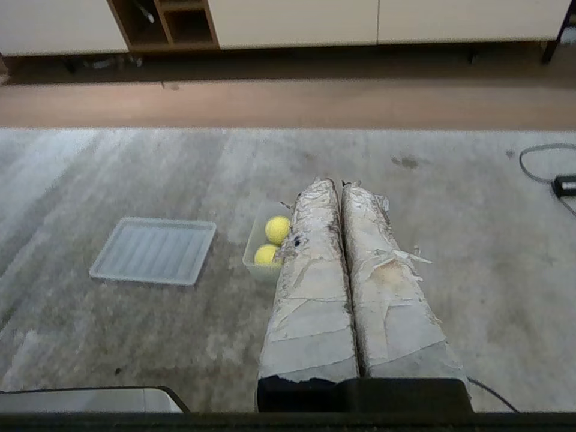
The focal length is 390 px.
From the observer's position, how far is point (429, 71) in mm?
1374

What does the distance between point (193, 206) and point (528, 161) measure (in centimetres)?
91.1

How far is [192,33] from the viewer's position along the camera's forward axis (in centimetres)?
145.5

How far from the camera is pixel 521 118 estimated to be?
3.724 ft

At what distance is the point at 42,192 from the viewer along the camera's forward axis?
1163 millimetres

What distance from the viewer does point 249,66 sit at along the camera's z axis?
1545mm

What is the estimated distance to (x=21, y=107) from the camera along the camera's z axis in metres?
1.550

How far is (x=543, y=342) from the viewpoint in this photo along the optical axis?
2.262ft

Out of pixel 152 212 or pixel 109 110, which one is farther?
pixel 109 110

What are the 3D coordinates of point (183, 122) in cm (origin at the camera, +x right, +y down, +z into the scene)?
(-35.6, -32.0, 133.6)

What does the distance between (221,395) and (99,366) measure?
0.863ft

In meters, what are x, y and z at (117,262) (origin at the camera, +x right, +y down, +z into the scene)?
(-0.409, 0.112, 0.940)

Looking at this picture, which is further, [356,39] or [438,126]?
[356,39]

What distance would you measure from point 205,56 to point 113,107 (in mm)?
446

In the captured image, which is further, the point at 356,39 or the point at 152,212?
the point at 356,39

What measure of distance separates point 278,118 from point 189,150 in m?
0.309

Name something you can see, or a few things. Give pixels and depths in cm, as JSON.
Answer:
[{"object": "box", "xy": [253, 251], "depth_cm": 85.1}]

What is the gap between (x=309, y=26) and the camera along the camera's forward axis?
132.5 centimetres
